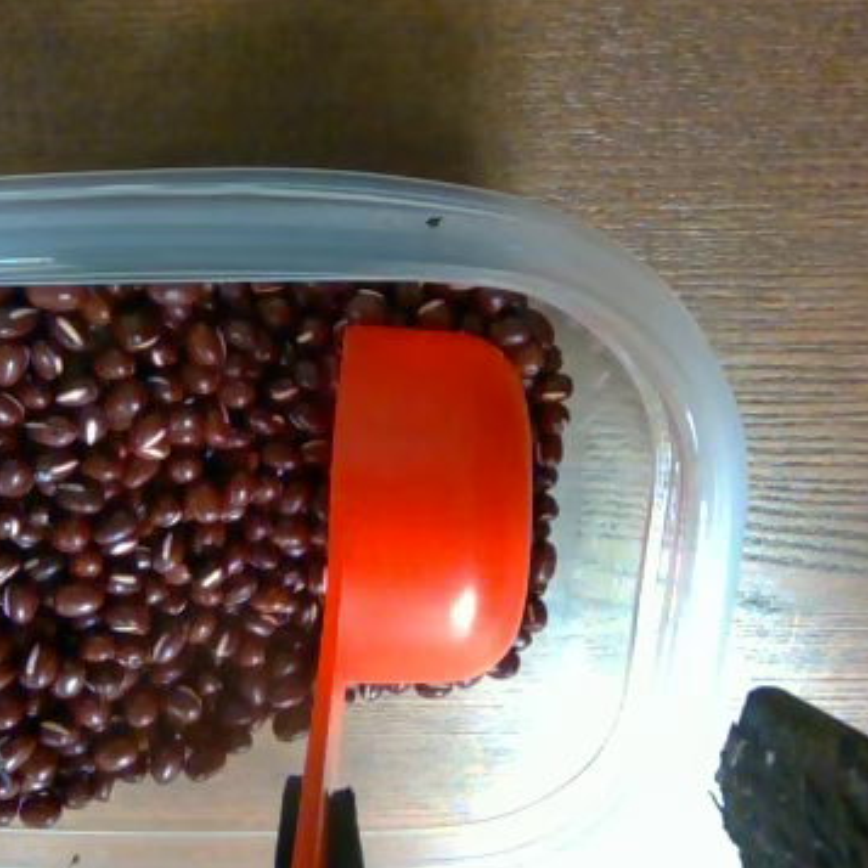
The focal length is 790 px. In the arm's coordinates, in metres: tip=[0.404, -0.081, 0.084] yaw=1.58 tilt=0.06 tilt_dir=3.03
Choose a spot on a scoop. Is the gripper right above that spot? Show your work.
Scoop: at (429, 465)
Where the gripper would land: (359, 633)
Gap right in the picture ≈ 0.010 m
Gap up in the picture ≈ 0.023 m
Picture right, in the arm's axes = (cos(yaw), sin(yaw)) = (cos(1.58), sin(1.58)) = (-0.009, 1.000)
Picture up, in the arm's axes = (-sin(yaw), cos(yaw)) = (-1.000, -0.009)
Move = gap right · picture right + gap up · picture up = 0.010 · (-0.009, 1.000) + 0.023 · (-1.000, -0.009) = (-0.023, 0.010) m
Goal = tip + move = (0.404, -0.081) + (-0.023, 0.010) = (0.381, -0.071) m
Distance to move = √((-0.023)² + 0.010²) = 0.025 m
Lined up (within 0.02 m)? 0.025 ≥ 0.02, so no
